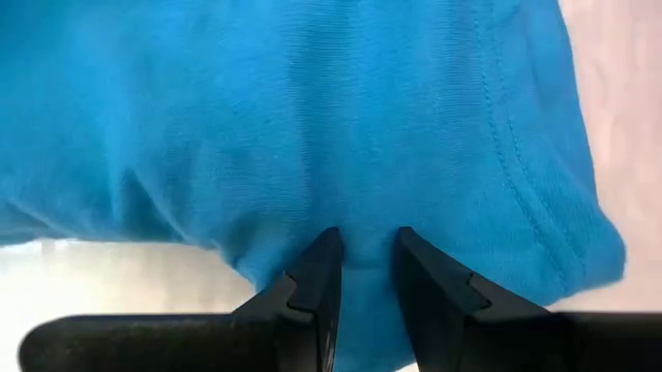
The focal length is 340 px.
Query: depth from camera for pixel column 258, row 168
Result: 103 millimeters.
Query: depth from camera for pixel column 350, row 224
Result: 107 millimeters.
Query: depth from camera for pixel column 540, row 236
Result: 107 millimeters.
